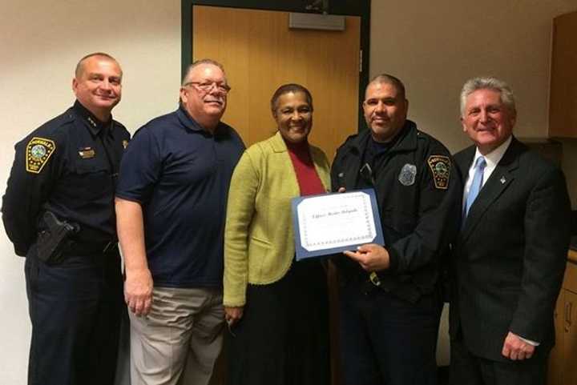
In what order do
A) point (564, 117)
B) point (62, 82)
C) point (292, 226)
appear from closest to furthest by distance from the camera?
point (292, 226)
point (62, 82)
point (564, 117)

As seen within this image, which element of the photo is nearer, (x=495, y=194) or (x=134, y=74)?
(x=495, y=194)

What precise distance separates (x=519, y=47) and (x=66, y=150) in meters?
2.36

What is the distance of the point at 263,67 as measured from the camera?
8.63 feet

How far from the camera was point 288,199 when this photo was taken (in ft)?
6.40

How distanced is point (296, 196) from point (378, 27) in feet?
4.13

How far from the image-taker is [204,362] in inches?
88.2

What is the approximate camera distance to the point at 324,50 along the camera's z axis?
8.91ft

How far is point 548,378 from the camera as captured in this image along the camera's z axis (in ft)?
8.63

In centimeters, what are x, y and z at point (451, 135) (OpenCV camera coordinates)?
(86, -30, 296)

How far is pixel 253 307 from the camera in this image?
2.00 m

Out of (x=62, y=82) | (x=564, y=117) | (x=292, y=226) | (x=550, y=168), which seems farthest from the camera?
(x=564, y=117)

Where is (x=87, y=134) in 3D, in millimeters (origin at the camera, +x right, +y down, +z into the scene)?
(-738, -212, 2059)

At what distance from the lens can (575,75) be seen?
2852 millimetres

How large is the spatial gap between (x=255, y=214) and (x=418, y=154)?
60 cm

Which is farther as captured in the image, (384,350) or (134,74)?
(134,74)

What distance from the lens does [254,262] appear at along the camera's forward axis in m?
1.98

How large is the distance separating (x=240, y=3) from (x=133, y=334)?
152 cm

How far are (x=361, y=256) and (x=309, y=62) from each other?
1.25 metres

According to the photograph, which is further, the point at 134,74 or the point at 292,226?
the point at 134,74

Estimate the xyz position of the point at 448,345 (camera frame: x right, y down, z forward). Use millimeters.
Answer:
(856, 820, 3000)

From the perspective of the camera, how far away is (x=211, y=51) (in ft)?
8.34

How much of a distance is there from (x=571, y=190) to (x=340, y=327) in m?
1.85
